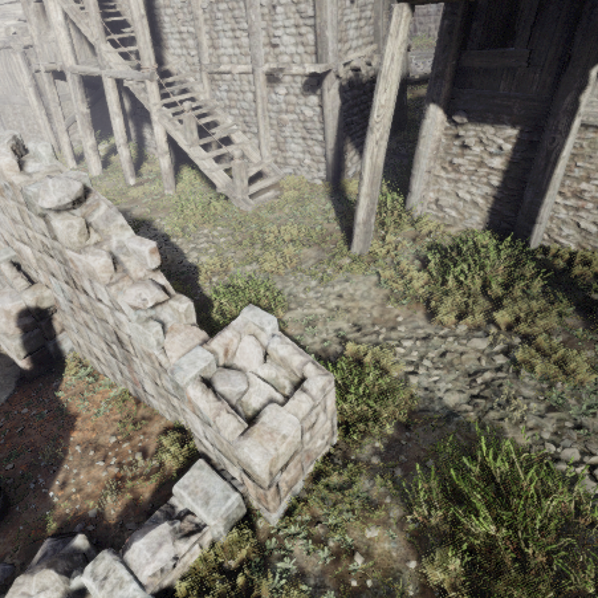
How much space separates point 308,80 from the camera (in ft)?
37.5

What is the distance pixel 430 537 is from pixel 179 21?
1531 cm

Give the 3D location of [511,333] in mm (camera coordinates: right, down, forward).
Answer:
(3364, 521, 6983)

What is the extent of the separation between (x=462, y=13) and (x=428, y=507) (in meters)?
8.73

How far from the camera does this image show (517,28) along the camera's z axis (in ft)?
33.1

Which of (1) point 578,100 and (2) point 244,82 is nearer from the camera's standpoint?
(1) point 578,100

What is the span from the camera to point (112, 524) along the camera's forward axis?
5.31m

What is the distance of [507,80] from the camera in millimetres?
8200

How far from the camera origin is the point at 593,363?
5950 millimetres

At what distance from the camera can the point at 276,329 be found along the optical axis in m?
5.37

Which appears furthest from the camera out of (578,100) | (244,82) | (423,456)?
(244,82)

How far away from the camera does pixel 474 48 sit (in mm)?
8339

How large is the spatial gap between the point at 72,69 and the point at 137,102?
104 inches

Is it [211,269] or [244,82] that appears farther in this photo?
[244,82]

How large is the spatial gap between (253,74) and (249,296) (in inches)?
305

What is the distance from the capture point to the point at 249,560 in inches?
182

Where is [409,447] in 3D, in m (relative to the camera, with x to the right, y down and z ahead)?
(1.34, 1.81, 5.45)

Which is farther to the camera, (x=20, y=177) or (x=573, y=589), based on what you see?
(x=20, y=177)

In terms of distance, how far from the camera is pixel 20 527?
5.35m

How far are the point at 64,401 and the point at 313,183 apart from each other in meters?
9.08

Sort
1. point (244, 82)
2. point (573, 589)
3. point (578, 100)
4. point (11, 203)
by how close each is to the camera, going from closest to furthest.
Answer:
point (573, 589) → point (11, 203) → point (578, 100) → point (244, 82)

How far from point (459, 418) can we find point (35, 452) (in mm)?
6310

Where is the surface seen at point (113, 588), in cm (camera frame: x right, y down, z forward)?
(-176, 270, 413)
